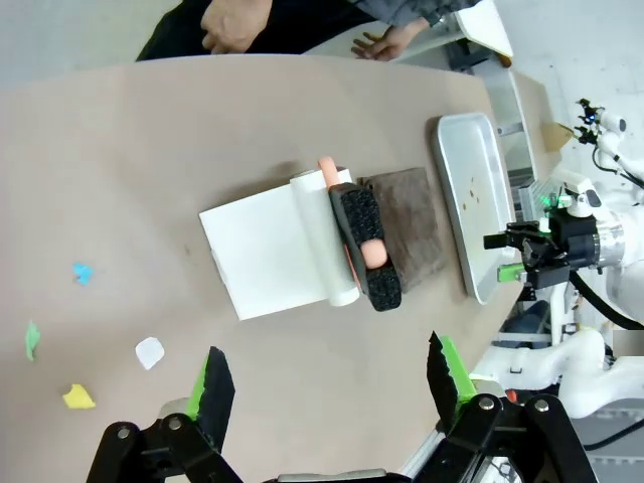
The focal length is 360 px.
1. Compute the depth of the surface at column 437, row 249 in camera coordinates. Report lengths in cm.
55.8
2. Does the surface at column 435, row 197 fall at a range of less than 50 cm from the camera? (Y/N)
N
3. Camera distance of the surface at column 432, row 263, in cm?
54.2
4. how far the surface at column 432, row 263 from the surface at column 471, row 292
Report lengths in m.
0.167
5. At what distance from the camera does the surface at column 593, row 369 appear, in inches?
27.9
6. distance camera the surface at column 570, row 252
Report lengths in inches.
16.1
